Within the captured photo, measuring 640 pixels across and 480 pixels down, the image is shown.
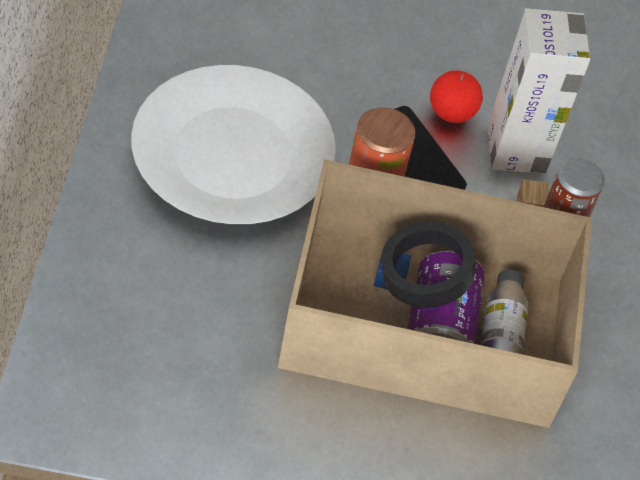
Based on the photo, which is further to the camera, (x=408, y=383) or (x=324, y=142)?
(x=324, y=142)

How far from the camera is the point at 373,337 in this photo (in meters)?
1.547

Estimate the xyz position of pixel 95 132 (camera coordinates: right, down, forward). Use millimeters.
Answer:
(-266, -127, 1787)

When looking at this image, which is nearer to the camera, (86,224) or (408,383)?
(408,383)

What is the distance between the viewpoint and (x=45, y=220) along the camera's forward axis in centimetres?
238.3

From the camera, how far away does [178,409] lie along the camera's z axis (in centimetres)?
158.6

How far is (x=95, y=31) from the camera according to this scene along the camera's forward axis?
2.513 m

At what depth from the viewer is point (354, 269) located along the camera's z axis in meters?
1.713

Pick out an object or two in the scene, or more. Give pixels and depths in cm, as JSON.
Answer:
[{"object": "plate", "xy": [232, 144], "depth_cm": 179.6}]

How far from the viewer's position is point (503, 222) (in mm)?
1672

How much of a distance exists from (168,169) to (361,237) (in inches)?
9.40

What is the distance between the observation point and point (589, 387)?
1662mm

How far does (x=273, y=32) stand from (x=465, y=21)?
25.5cm

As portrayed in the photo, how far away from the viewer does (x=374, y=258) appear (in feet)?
5.659

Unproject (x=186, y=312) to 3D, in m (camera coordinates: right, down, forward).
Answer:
(-0.147, 0.080, 1.657)

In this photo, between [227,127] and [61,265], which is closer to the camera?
[61,265]

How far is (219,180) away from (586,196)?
425 mm

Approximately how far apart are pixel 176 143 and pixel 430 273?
358mm
